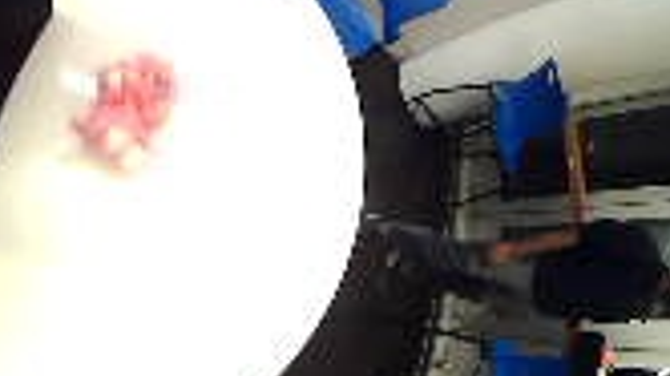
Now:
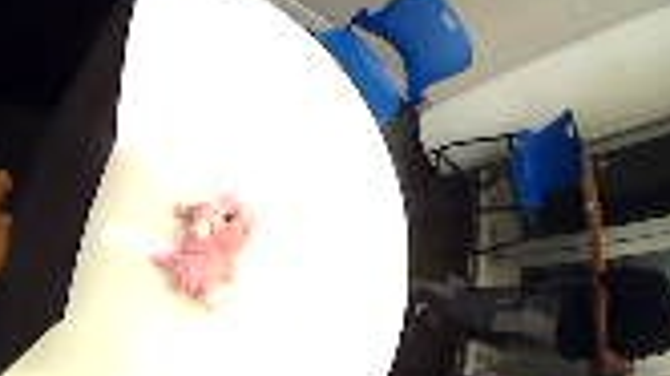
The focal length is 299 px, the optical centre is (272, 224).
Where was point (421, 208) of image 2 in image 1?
[396, 149]
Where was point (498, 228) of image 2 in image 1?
[477, 179]
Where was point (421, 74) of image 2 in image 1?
[398, 14]
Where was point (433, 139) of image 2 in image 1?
[413, 87]
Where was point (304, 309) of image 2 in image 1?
[239, 193]
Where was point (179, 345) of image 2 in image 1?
[92, 212]
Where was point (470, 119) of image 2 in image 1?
[451, 67]
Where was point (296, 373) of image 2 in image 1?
[227, 263]
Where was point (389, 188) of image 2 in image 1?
[344, 90]
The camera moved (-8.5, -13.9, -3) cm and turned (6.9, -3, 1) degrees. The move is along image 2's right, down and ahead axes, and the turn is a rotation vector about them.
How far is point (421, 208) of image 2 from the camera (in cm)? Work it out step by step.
Same point in image 1: (396, 149)
Lens distortion: too large to triangulate
Depth by eye ≈ 198.1 cm
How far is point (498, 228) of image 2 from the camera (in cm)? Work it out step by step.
Same point in image 1: (477, 179)
Lens distortion: too large to triangulate
Depth by eye ≈ 225.3 cm
